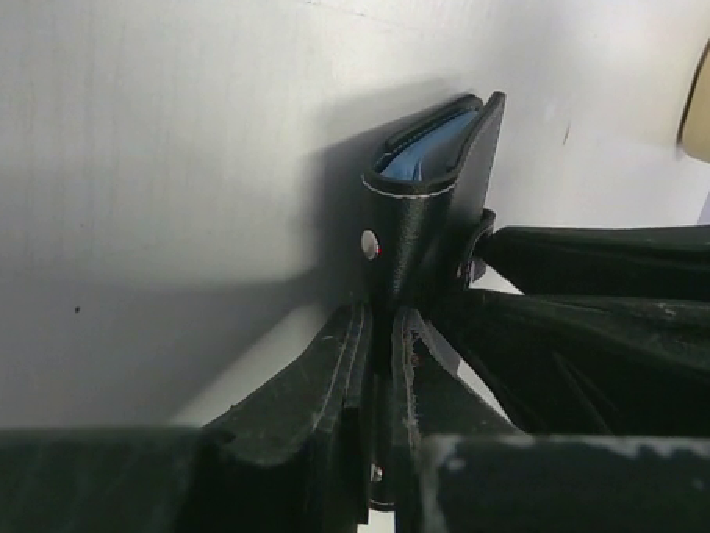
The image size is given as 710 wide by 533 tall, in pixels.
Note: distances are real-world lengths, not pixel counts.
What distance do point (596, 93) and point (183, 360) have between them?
0.217 m

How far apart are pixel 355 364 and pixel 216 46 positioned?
60 mm

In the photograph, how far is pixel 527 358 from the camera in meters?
0.152

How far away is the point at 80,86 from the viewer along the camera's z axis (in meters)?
0.092

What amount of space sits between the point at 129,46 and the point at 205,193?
3.1 centimetres

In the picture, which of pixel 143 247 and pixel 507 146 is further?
pixel 507 146

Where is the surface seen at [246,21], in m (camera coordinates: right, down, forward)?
(-0.019, -0.044, 0.109)

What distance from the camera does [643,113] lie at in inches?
13.23

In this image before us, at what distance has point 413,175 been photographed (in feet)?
0.453

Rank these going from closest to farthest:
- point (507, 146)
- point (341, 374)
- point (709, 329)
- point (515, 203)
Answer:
point (341, 374) → point (709, 329) → point (507, 146) → point (515, 203)

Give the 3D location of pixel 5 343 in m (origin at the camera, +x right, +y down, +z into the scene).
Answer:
(-0.054, 0.012, 0.100)

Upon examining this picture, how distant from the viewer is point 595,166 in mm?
302

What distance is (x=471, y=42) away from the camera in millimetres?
168

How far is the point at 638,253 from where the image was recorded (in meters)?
0.170

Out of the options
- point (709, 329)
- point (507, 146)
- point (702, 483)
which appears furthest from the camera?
point (507, 146)

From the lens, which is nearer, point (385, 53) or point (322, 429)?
point (322, 429)

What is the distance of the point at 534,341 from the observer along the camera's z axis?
149mm

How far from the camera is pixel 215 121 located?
0.370 feet

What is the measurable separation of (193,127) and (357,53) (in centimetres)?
4.4

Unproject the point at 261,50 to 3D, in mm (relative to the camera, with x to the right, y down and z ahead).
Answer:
(-17, -40, 114)

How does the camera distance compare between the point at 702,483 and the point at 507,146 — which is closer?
the point at 702,483

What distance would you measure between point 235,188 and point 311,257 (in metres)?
0.034

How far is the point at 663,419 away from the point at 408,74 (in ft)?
0.331
